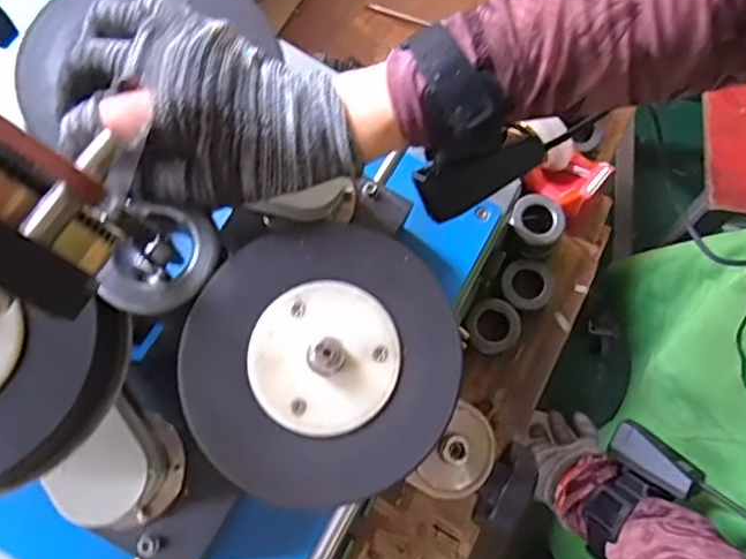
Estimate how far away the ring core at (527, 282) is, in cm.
73.9
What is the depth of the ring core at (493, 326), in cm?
72.3
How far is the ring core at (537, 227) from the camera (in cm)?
72.9
